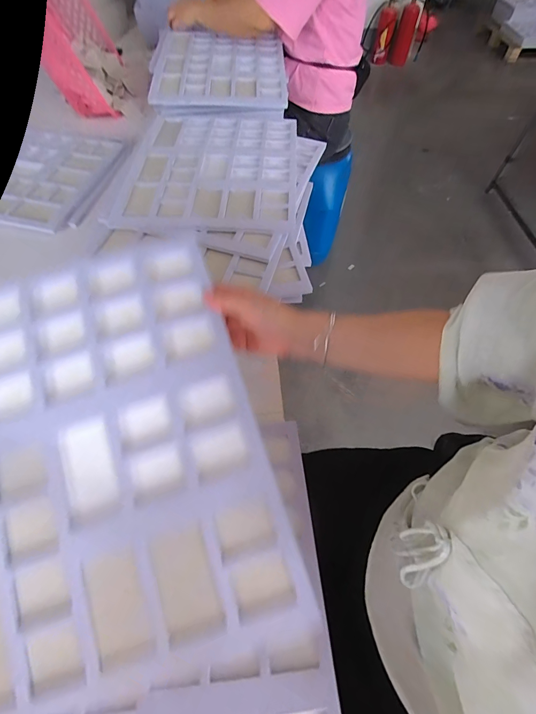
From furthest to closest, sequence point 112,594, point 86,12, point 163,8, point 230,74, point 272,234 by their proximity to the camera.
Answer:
point 163,8 > point 86,12 > point 230,74 > point 272,234 > point 112,594

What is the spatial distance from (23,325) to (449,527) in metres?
0.454

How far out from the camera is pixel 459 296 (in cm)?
163.7

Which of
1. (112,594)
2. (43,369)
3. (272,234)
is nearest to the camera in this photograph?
(112,594)

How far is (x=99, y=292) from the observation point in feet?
1.275

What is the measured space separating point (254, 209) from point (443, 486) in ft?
1.871

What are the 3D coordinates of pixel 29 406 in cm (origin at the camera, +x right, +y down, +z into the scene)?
(-25.1, 5.2, 36.0)

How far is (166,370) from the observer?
0.359 m

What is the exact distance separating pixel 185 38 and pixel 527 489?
137.5cm

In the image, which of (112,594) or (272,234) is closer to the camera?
(112,594)

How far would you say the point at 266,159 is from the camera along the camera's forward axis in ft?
2.426

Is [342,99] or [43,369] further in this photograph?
[342,99]

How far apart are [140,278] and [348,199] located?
1573 mm

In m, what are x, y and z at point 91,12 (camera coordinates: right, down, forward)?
(-0.529, -1.035, 1.025)

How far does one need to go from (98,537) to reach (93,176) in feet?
2.721

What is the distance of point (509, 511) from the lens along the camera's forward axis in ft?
0.648

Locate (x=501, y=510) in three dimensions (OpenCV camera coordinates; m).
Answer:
(0.139, 0.091, 0.203)

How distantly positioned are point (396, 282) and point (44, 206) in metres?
1.463

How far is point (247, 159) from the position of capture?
0.743 meters

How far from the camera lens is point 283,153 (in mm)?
761

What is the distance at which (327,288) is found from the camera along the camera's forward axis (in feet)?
5.497

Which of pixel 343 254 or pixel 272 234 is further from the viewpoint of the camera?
pixel 343 254

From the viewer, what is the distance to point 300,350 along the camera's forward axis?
0.394m
